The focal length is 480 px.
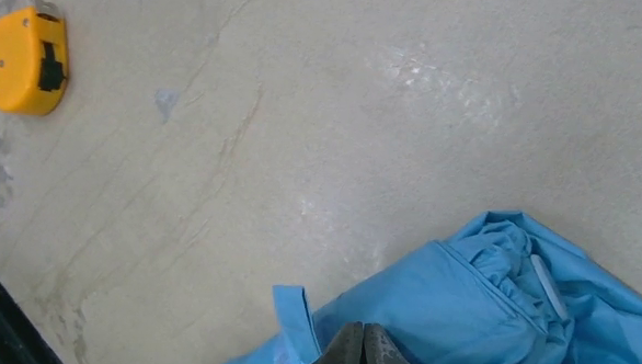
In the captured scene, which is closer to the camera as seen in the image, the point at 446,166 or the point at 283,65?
the point at 446,166

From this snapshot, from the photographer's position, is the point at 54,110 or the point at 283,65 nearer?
the point at 283,65

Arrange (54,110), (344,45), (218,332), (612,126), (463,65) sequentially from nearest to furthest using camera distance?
(612,126) < (463,65) < (344,45) < (218,332) < (54,110)

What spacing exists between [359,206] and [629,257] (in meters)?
0.105

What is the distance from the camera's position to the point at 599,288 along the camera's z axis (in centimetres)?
14.7

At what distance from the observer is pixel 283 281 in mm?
226

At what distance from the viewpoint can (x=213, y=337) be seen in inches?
9.73

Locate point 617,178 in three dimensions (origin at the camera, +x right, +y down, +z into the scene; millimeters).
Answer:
(103, -2, 156)

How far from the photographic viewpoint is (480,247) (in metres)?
0.156

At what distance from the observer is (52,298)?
31.3 cm

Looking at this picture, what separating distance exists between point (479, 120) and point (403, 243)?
0.059 metres

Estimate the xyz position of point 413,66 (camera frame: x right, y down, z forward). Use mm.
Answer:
(38, -47, 194)

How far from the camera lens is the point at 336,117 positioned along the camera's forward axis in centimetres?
21.2

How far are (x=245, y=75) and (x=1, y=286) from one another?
0.250 m

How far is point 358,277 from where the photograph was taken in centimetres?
20.6

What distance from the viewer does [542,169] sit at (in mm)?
168

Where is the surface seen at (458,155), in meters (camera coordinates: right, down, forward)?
(0.054, -0.011, 0.184)

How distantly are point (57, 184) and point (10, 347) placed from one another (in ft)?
0.385

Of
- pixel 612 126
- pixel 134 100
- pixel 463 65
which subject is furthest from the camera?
pixel 134 100

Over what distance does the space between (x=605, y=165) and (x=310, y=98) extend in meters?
0.125

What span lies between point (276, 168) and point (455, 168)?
0.085 metres

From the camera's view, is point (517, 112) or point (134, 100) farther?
point (134, 100)

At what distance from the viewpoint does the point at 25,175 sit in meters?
0.326
